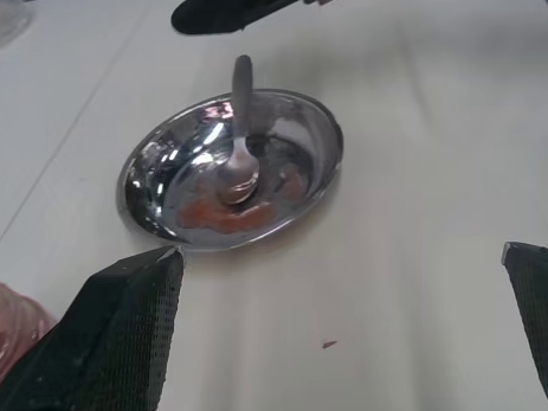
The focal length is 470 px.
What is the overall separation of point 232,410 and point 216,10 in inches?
8.34

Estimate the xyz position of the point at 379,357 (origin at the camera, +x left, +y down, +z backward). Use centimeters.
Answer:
(-4.6, 6.6, -19.8)

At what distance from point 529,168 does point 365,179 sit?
0.09m

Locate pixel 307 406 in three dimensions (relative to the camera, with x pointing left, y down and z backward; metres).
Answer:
(-0.014, 0.084, -0.191)

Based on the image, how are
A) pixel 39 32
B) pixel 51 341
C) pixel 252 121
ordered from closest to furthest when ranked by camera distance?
1. pixel 51 341
2. pixel 252 121
3. pixel 39 32

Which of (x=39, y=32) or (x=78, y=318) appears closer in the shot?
(x=78, y=318)

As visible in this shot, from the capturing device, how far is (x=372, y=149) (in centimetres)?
28.9

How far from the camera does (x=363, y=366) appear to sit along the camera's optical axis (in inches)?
7.74

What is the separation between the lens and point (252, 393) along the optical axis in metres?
0.20

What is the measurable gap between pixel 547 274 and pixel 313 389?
136mm

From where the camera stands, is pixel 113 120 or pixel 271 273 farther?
pixel 113 120

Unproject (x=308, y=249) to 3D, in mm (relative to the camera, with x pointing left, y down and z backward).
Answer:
(-18, 24, -248)

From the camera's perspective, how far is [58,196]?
338mm

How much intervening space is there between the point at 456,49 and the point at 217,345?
0.894 feet

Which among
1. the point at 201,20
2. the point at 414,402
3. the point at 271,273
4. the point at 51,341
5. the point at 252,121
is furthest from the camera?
the point at 252,121

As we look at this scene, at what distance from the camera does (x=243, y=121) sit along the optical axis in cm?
31.8

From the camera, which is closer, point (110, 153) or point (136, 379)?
point (136, 379)

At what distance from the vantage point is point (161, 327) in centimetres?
8.7

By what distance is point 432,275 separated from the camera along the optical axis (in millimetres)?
217

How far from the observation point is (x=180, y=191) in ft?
0.99

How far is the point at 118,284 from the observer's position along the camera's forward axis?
2.96 inches

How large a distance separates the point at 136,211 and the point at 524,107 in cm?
24.4

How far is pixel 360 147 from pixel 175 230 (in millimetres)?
123
